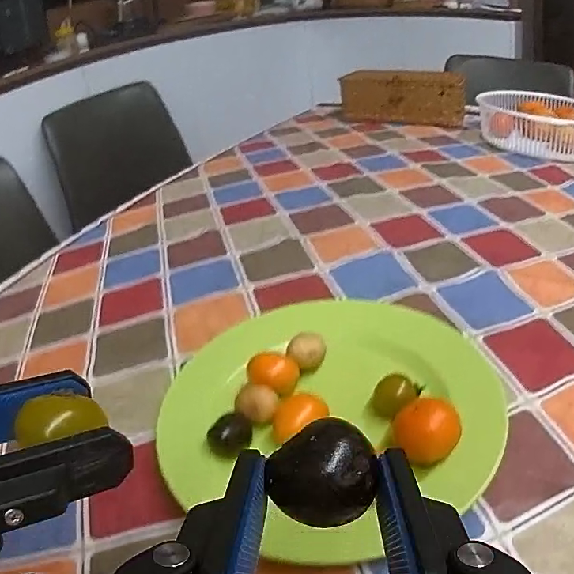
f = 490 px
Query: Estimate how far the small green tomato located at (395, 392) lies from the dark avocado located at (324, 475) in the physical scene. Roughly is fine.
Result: approximately 19 cm
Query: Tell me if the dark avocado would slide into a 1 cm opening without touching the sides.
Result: no
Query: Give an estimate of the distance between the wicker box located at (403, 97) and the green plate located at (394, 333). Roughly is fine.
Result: approximately 72 cm
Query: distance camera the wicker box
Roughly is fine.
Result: approximately 89 cm
